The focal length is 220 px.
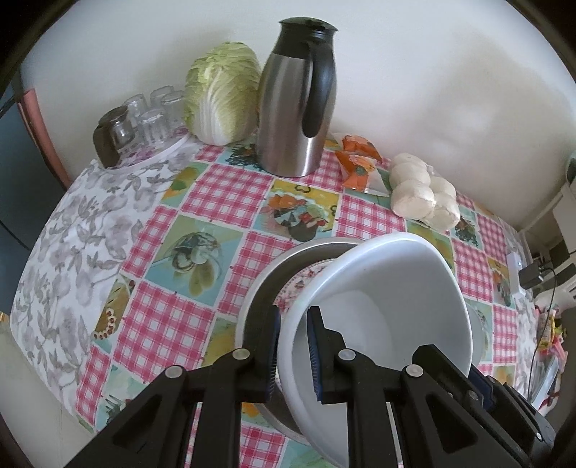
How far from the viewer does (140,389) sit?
0.192 metres

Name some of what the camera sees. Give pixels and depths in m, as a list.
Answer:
- black handle (320,90): 0.201 m
- pale green Chinese cabbage (223,94): 0.277 m
- large white plastic bowl (381,313): 0.147 m

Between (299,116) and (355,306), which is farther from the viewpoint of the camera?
(299,116)

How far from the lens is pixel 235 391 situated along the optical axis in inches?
2.43

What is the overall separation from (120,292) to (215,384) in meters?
0.288

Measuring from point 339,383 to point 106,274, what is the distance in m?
0.356

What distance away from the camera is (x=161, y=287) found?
0.260m

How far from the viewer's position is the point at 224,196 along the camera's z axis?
0.337 metres

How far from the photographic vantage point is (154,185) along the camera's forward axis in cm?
34.0

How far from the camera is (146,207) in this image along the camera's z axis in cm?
31.6

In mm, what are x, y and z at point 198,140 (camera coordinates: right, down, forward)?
(-207, -251, 412)

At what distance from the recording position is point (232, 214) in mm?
324

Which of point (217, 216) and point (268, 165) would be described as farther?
point (268, 165)

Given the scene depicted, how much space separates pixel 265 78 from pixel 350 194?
9.54 inches

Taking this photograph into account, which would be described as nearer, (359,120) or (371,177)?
(371,177)

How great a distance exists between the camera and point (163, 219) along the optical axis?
12.14 inches

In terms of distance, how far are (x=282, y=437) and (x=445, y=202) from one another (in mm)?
432

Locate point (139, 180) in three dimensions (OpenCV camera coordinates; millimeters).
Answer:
(-300, -144, 342)
